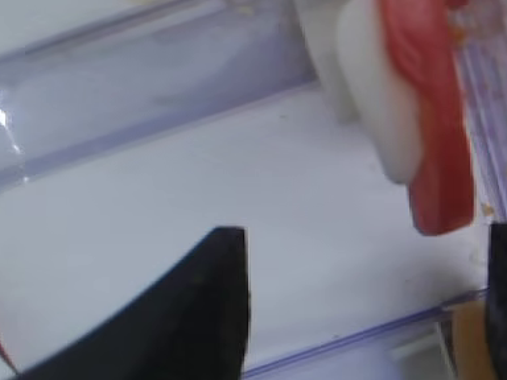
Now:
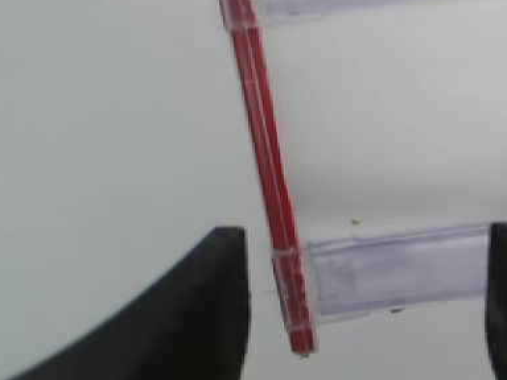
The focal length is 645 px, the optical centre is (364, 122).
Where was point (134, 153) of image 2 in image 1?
out of view
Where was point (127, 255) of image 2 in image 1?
out of view
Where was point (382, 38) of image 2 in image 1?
[90, 198]
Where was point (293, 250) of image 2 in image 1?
out of view
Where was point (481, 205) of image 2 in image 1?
[292, 331]
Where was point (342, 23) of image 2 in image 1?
[29, 193]
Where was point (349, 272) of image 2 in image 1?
out of view
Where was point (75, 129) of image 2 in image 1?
out of view
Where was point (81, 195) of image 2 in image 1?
out of view
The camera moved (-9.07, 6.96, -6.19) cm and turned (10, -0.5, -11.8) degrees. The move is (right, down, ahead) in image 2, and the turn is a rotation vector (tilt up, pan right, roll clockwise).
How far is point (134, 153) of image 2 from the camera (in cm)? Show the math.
Same point in image 1: out of view, so can't triangulate
Depth by eye ≈ 25.9 cm
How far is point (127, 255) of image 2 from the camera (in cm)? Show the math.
Same point in image 1: out of view, so can't triangulate
Depth by eye ≈ 27.6 cm
